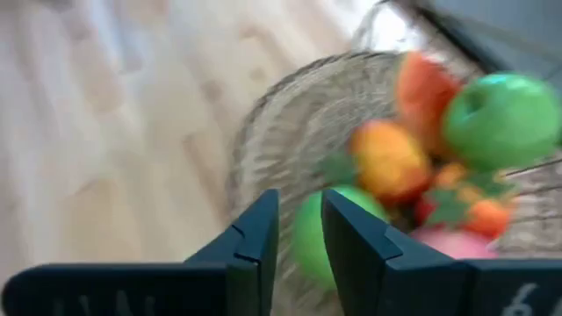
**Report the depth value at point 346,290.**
about 0.081 metres

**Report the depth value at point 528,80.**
about 0.218 metres

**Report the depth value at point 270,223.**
about 0.077 metres

